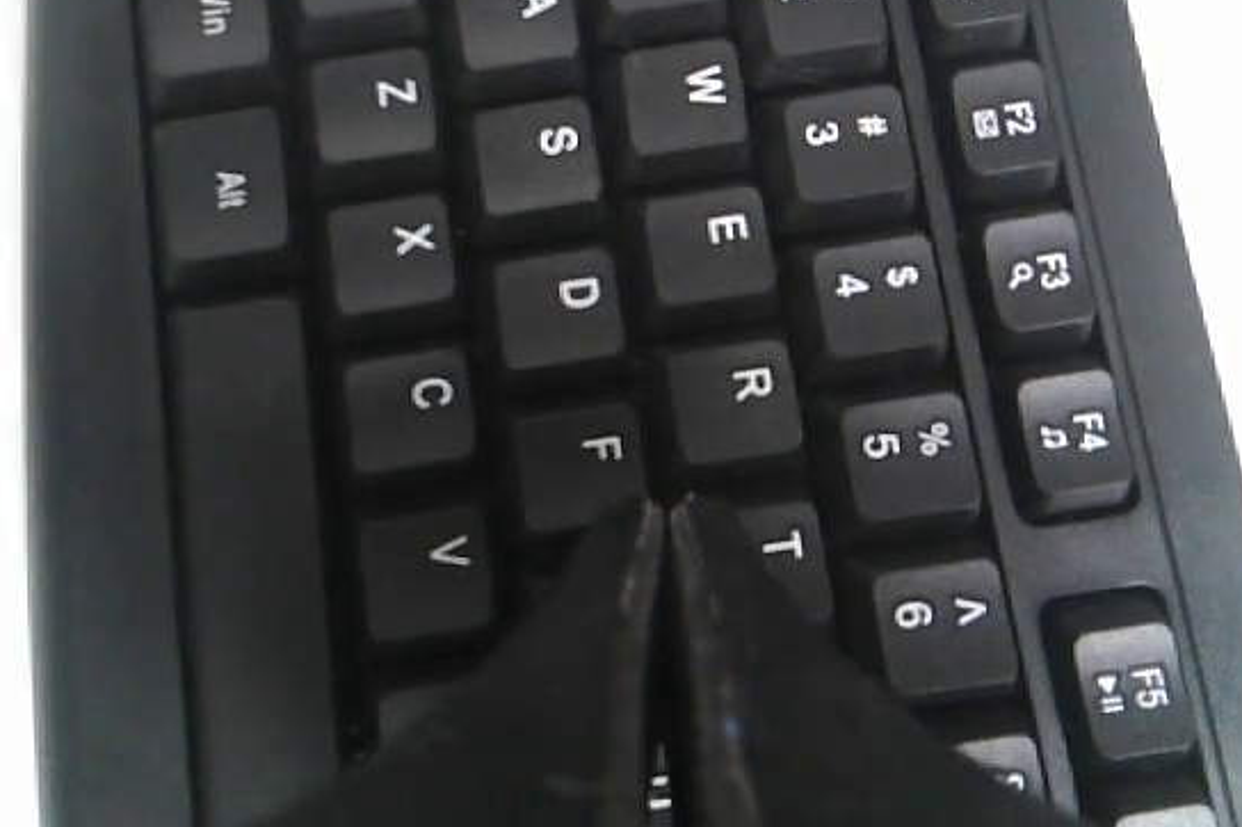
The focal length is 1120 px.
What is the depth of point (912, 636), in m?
0.127
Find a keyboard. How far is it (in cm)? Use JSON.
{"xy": [507, 177], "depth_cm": 13.7}
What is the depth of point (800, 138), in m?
0.137
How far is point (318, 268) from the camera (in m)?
0.137
